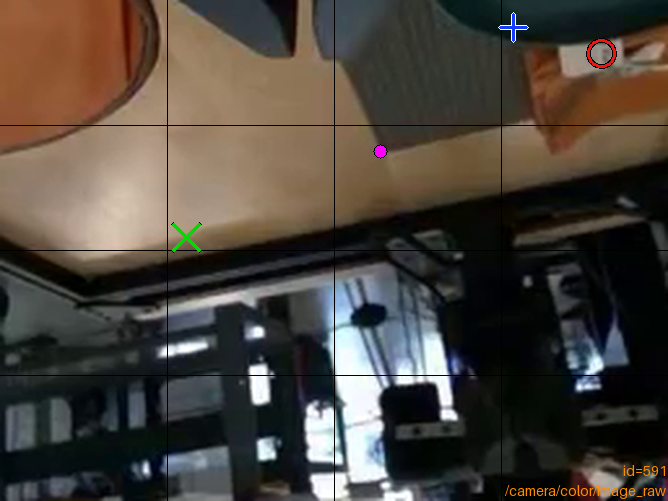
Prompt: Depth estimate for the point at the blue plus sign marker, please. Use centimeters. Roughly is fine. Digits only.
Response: 42

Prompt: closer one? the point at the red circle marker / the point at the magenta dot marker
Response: point at the red circle marker

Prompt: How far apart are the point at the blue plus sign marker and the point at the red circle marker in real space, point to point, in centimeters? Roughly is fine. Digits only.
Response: 8

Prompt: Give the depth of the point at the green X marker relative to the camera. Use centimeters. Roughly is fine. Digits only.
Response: 79

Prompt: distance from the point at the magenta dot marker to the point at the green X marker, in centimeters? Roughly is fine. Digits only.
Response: 23

